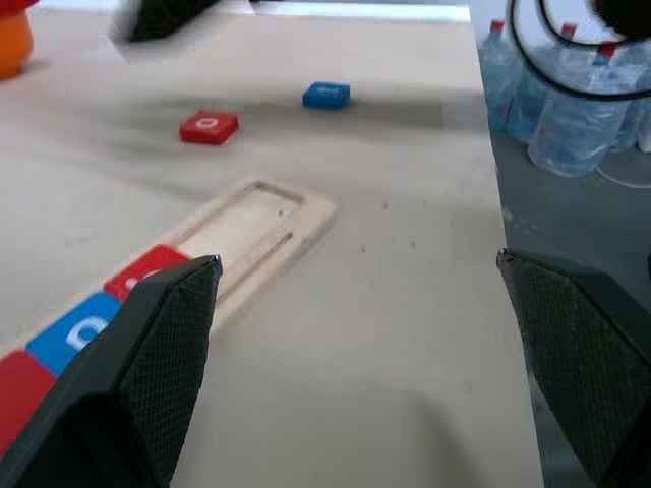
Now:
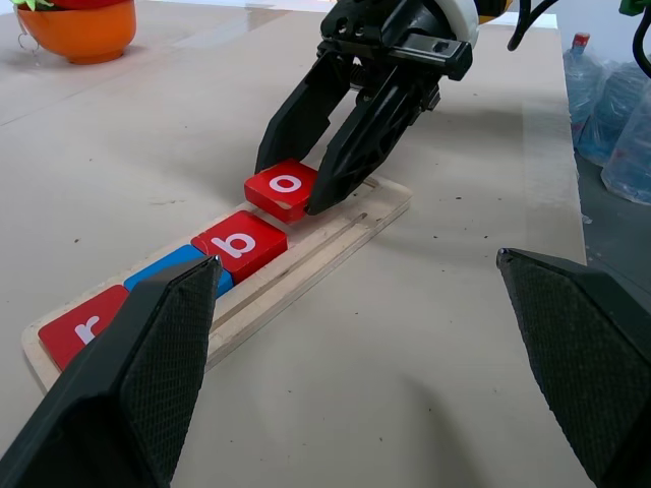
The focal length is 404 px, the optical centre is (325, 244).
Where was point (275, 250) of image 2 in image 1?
hidden
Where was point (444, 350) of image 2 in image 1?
[377, 371]
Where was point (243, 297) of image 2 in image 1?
hidden
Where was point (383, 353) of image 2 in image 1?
[317, 383]
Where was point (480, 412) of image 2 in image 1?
[415, 432]
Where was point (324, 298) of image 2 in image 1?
[254, 330]
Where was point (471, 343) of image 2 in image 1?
[403, 359]
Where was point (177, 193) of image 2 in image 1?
[90, 229]
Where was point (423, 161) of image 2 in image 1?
[348, 168]
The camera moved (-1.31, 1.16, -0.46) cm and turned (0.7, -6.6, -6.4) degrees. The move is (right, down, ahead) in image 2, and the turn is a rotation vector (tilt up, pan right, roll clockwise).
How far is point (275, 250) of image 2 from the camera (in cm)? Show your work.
In image 1: hidden, so can't triangulate
Depth by eye ~ 17.5 cm
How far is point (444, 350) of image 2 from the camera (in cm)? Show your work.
In image 1: (377, 371)
Lens distortion: small
Without the rotation = (377, 371) rotated by (-0.7, 6.6, 6.4) degrees = (410, 387)
Parallax in y = 387 - 350 = 37 px
Pixels from centre = 387 - 244 = 143 px
Depth = (focal length * move down - pixels from centre * move ahead) / parallax = (404 * 1.16 - 143 * (-0.46)) / 37 = (468.64 - (-65.78)) / 37 = 534.42 / 37 = 14.4 cm
